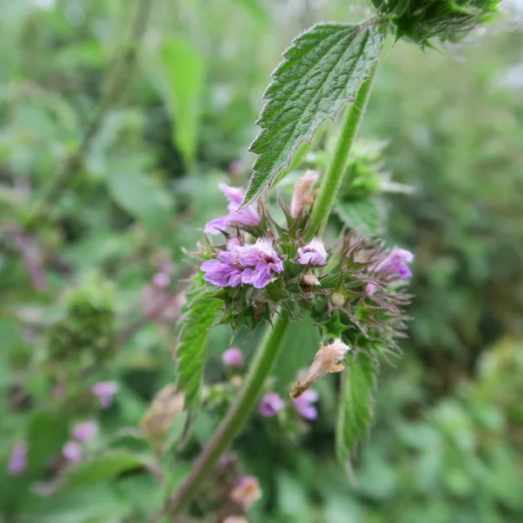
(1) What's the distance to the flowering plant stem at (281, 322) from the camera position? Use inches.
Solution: 7 inches.
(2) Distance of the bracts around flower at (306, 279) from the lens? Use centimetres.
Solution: 16 centimetres.
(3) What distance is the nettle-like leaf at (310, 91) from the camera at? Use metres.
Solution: 0.14 metres.
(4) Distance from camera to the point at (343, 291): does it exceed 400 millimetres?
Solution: No.
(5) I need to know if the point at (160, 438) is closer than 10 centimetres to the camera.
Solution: No.
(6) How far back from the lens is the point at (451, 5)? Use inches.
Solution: 6 inches.
